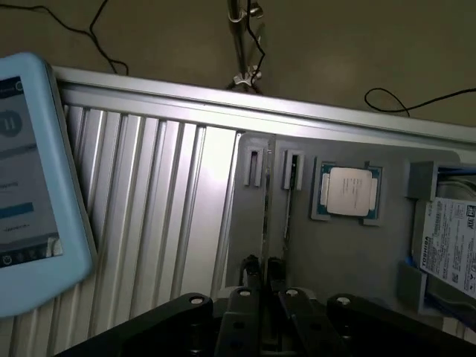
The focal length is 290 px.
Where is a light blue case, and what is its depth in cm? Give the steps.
Location: (30, 179)
Edges: (47, 64), (47, 301)
Span in the image = 301 − 64 = 237 px
Actual span ≈ 21.4 cm
Distance from the camera = focal length × actual span / span in the image = 290 × 21.4 / 237 = 26.2 cm
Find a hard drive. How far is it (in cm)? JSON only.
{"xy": [450, 249], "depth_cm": 20.4}
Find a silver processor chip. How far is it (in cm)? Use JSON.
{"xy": [349, 190], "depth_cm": 25.8}
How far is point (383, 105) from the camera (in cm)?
114.4
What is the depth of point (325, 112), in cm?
28.0
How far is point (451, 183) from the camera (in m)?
0.21
